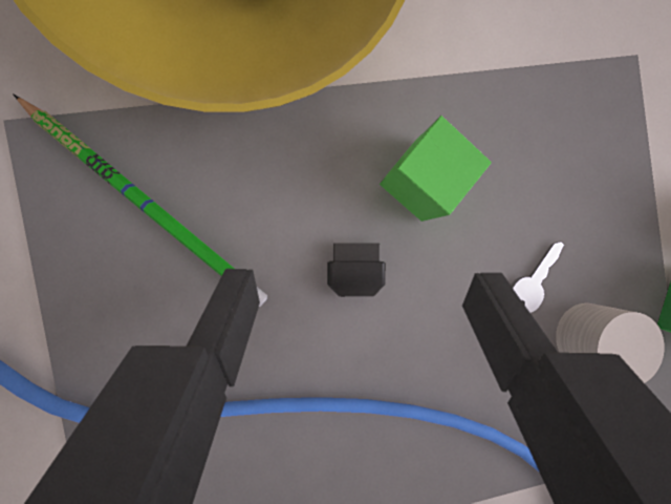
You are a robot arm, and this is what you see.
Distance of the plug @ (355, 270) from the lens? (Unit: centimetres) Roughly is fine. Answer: 14 cm.
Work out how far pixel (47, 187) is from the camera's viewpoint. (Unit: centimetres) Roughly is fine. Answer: Somewhere near 14 cm.
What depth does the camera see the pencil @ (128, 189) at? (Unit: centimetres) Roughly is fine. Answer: Somewhere near 13 cm.
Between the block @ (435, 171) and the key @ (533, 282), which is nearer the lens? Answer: The closer one is the block.
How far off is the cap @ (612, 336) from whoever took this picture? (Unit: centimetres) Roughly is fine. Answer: Estimated at 14 cm.
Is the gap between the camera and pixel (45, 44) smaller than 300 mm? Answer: Yes.
